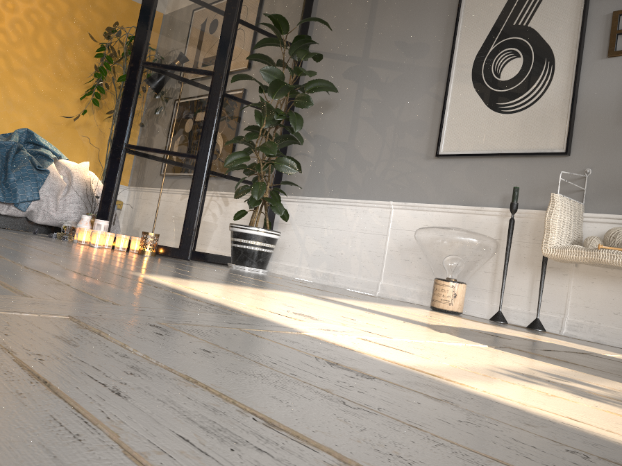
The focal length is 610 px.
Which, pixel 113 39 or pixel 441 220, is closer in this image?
pixel 441 220

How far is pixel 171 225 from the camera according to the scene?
12.6 ft

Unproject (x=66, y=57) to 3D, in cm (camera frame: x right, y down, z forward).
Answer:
(-253, -182, 618)

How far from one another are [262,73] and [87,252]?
1.61m

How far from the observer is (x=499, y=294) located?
3300 mm

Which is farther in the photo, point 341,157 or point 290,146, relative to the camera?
point 290,146

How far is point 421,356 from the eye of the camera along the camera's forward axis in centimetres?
122

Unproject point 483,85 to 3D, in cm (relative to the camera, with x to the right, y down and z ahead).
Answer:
(100, -85, 353)

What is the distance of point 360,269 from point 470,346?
2.44m

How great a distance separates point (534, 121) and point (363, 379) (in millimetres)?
2777

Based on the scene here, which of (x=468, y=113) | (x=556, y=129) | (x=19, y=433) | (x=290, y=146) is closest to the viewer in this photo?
(x=19, y=433)

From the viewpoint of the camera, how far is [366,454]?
51 centimetres

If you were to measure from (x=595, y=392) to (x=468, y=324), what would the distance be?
4.42 ft

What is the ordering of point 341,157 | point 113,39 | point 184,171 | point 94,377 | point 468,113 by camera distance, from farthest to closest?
point 113,39, point 341,157, point 184,171, point 468,113, point 94,377

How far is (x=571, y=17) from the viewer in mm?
3191

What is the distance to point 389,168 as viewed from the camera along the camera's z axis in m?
4.00

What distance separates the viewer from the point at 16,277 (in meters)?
1.32

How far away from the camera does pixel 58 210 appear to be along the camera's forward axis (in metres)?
4.02

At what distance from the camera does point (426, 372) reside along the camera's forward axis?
3.34ft

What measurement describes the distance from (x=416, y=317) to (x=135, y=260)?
1.36 meters

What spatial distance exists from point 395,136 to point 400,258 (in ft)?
2.66

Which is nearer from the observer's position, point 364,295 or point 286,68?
point 364,295

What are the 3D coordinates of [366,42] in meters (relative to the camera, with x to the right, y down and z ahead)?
(0.40, -1.37, 4.33)
